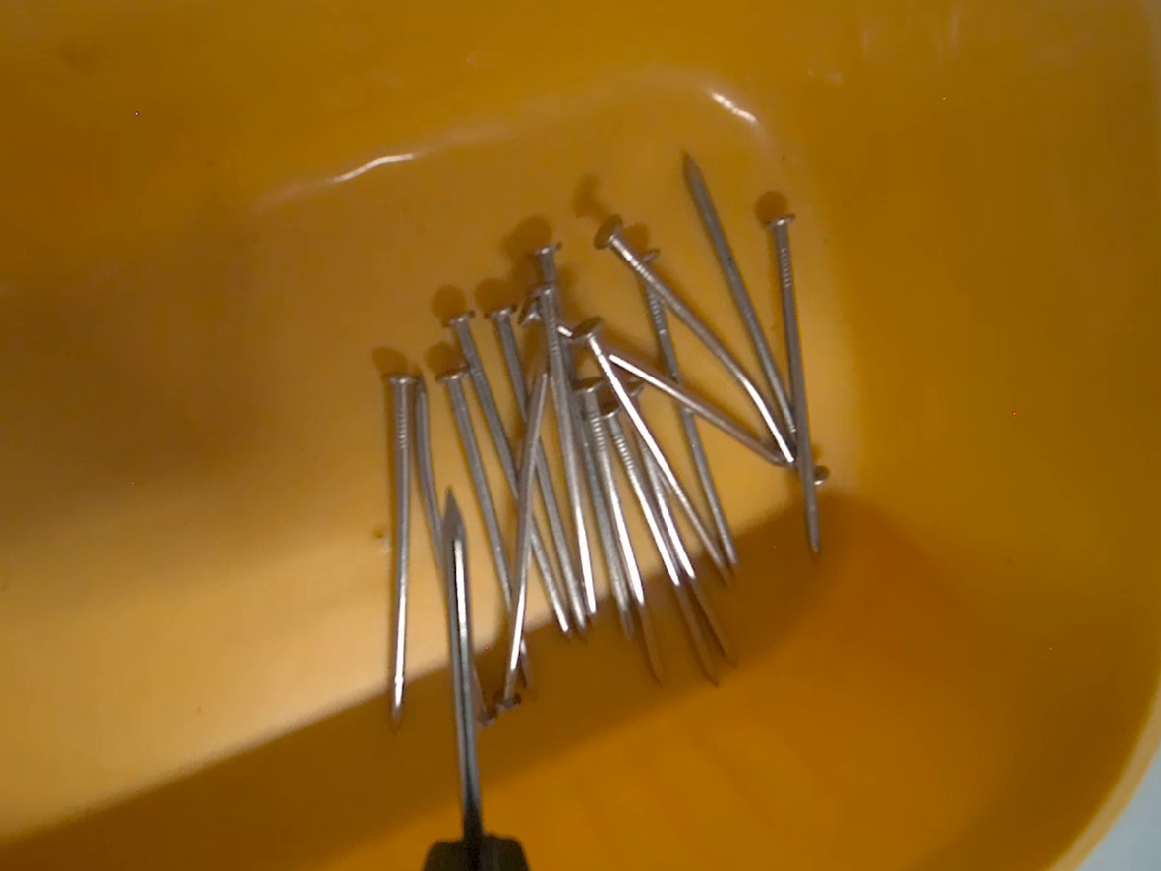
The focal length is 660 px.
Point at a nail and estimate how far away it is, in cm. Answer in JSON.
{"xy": [776, 225], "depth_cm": 14.2}
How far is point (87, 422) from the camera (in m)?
0.125
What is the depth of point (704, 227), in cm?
14.2
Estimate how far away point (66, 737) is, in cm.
13.6
